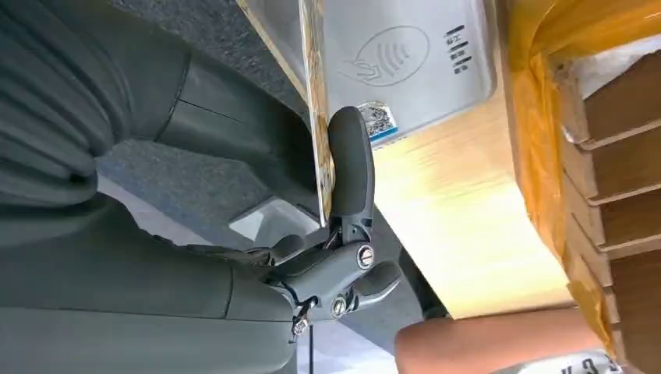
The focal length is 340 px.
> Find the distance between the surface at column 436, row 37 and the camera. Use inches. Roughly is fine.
6 in.
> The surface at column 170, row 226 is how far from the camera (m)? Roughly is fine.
1.57 m.
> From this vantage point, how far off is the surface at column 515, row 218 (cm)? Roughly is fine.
31 cm.
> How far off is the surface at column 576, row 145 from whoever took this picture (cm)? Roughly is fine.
13 cm.
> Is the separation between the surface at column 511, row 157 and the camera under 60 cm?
Yes.
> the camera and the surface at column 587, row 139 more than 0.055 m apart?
Yes.
